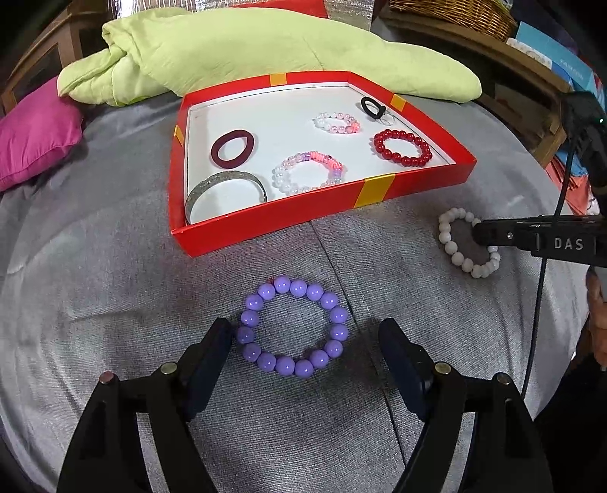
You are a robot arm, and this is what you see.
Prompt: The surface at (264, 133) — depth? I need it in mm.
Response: 210 mm

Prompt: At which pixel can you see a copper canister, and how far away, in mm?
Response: can't see any copper canister

